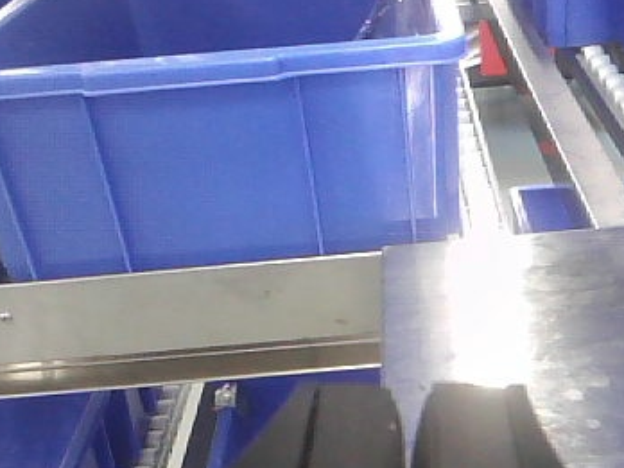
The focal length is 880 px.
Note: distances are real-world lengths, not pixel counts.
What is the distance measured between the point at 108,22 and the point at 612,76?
51.5 centimetres

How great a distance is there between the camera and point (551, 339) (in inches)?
18.11

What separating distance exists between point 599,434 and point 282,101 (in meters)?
0.291

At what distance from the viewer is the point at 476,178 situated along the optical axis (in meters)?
0.743

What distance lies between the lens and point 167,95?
1.861 ft

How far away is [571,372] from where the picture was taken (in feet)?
1.399

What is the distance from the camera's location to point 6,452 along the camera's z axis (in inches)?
52.81

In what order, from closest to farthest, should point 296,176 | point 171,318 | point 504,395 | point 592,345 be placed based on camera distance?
point 504,395 → point 592,345 → point 296,176 → point 171,318

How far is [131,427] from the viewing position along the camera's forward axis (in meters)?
1.363

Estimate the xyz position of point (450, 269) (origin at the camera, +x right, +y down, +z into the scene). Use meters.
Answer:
(0.088, 0.023, 0.558)

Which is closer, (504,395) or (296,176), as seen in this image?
(504,395)

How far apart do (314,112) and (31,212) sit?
0.212m

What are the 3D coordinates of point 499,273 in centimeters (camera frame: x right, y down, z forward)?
(11.6, 2.5, 54.4)

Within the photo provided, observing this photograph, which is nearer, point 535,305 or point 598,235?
point 535,305

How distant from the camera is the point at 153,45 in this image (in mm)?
983

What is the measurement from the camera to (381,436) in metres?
0.106

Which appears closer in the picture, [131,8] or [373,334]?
[373,334]

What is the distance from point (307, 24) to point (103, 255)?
1.396 ft

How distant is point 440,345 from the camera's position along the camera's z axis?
0.470 metres

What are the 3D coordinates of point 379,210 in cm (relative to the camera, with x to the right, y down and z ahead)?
(4.7, -1.6, 61.2)

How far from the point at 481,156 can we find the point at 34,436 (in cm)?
85.6

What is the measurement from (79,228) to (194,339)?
0.387 ft

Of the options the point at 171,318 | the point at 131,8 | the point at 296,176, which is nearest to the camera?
the point at 296,176
